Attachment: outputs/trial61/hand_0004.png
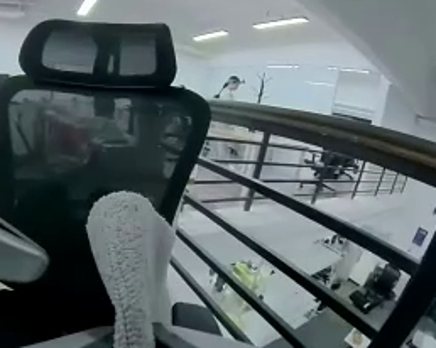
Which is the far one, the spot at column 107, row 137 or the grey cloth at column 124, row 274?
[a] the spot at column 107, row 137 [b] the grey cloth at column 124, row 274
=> [a]
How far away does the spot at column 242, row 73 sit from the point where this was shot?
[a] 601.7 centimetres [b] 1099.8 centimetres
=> [a]
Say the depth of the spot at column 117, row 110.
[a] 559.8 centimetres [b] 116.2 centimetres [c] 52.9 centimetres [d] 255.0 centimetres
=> [c]
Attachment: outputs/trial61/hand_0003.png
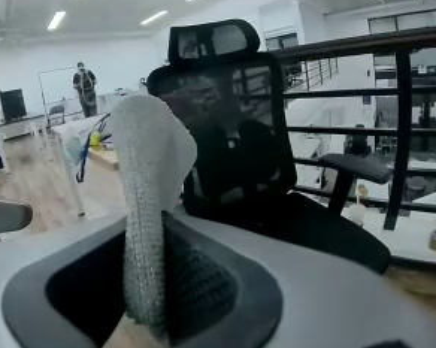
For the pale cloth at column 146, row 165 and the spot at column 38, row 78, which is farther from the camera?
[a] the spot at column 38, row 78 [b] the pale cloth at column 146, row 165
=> [a]
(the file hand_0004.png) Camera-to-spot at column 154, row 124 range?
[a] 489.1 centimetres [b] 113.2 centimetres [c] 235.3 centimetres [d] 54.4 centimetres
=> [d]
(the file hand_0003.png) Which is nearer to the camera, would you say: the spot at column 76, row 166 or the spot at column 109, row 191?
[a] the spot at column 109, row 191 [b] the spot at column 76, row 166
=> [b]
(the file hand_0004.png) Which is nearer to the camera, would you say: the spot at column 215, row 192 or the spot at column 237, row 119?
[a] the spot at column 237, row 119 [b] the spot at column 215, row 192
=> [a]
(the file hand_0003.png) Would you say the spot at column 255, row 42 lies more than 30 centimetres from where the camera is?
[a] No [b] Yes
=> [b]
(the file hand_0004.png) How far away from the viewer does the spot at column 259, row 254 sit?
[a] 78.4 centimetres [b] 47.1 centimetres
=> [a]
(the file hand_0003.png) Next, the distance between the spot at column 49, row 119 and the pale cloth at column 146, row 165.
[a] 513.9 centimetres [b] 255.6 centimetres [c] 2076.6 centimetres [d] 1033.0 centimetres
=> [a]
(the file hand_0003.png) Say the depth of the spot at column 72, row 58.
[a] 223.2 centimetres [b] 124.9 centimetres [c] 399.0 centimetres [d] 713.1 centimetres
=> [c]
